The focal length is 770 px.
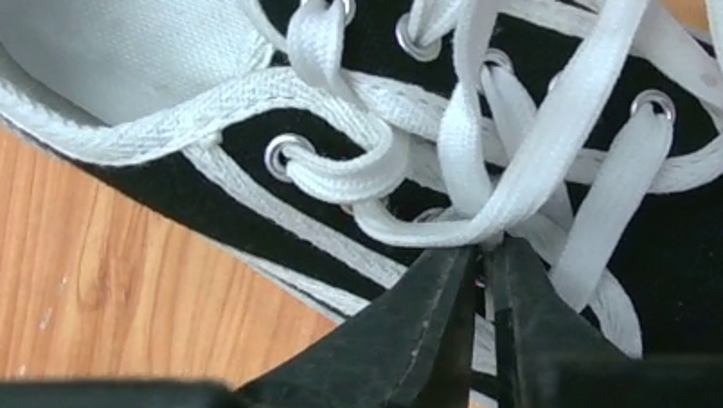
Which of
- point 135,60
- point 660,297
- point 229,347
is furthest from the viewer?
point 229,347

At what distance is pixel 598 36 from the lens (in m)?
0.123

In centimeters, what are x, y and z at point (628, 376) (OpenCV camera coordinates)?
(1.2, 0.8, 3.3)

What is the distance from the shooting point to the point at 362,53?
0.123 metres

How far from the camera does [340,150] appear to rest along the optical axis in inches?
5.18

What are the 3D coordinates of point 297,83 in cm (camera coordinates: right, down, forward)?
(-1.0, -1.9, 12.7)

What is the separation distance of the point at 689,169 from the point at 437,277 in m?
0.051

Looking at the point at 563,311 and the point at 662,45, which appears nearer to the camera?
the point at 563,311

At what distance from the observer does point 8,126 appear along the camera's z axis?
9.39 inches

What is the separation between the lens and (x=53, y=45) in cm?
19.1

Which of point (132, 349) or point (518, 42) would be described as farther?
point (132, 349)

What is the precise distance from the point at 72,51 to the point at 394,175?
100mm

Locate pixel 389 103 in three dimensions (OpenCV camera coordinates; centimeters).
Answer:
(0.5, -1.6, 12.3)

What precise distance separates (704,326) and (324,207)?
0.249 feet

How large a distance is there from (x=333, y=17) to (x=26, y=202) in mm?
155

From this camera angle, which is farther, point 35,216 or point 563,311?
point 35,216

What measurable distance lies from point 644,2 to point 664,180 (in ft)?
0.107

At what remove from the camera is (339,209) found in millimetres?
138

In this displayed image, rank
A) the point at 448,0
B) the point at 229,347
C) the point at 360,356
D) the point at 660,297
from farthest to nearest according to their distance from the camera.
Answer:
the point at 229,347
the point at 660,297
the point at 448,0
the point at 360,356

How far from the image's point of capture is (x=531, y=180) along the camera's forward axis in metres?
0.124

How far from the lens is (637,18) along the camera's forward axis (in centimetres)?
12.2

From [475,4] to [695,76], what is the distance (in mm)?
47

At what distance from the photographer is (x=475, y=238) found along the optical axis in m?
0.133
